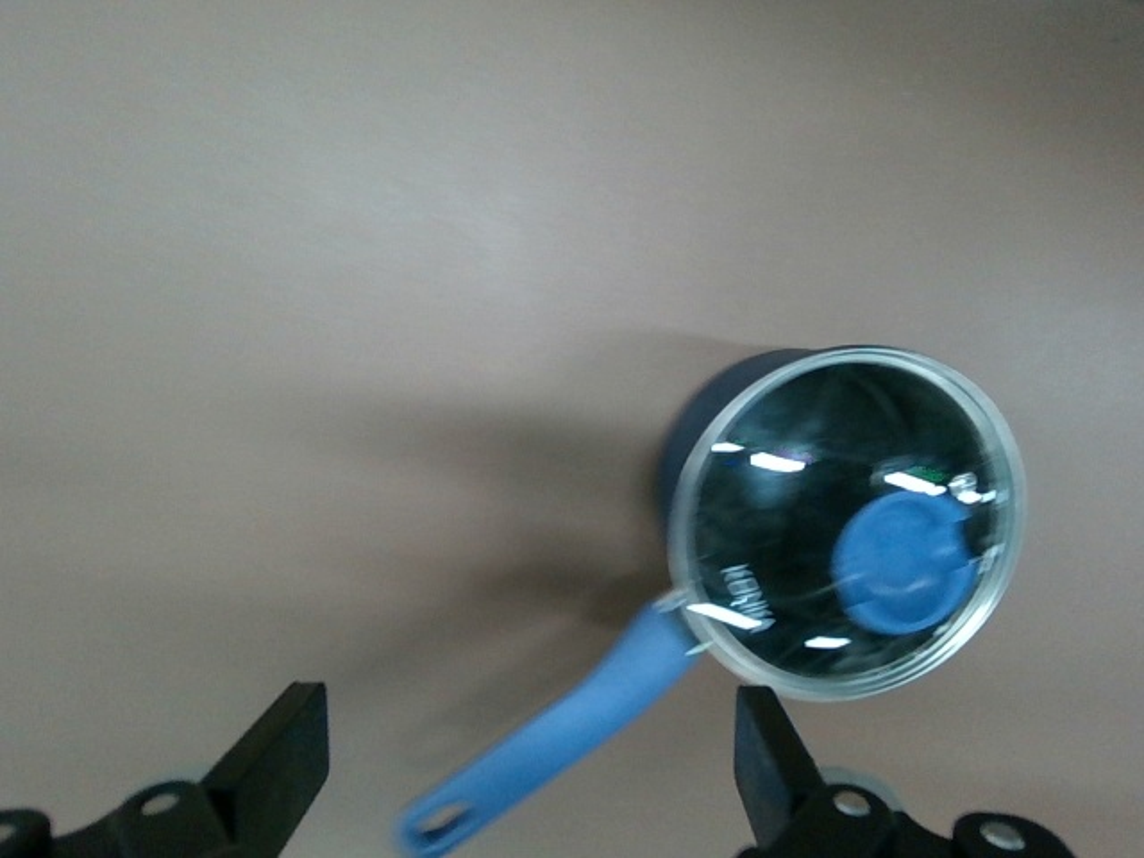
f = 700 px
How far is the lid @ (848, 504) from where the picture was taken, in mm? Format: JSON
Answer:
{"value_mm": 295}
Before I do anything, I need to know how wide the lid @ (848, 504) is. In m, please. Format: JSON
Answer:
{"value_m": 0.177}
